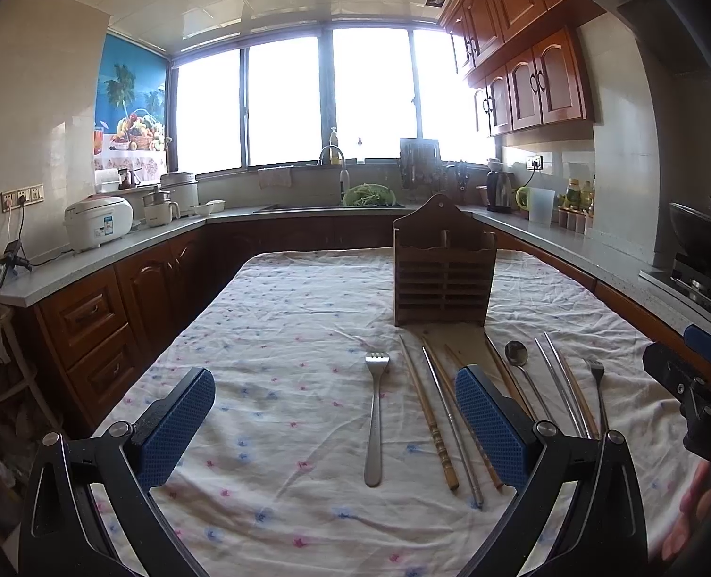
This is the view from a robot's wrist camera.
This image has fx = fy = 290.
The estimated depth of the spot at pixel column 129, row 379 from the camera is 2.7 feet.
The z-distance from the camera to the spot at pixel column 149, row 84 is 4.6 feet.
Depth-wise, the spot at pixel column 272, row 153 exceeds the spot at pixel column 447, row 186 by 0.9 feet.
